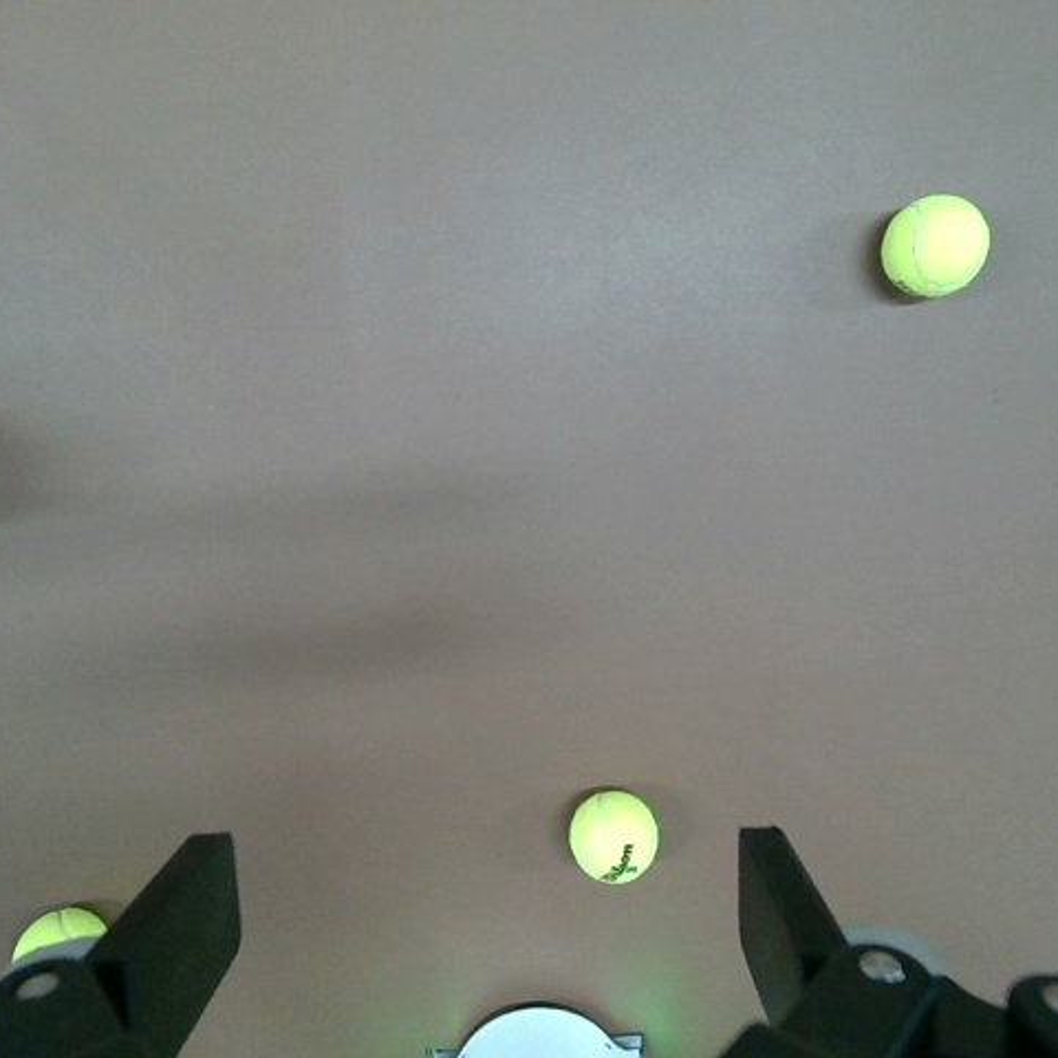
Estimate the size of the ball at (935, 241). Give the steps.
True size ≈ 6.4 cm
Opposite edges: (935, 195), (935, 296)
Apparent size = 296 − 195 = 101 px
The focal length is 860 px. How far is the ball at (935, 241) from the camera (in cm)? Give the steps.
Distance from the camera = focal length × true size / apparent size = 860 × 6.4 / 101 = 54.5 cm
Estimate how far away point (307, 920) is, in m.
0.702
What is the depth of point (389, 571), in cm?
64.2
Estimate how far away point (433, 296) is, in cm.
60.0
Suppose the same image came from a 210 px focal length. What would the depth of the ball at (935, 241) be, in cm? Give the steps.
Distance from the camera = focal length × true size / apparent size = 210 × 6.4 / 101 = 13.3 cm
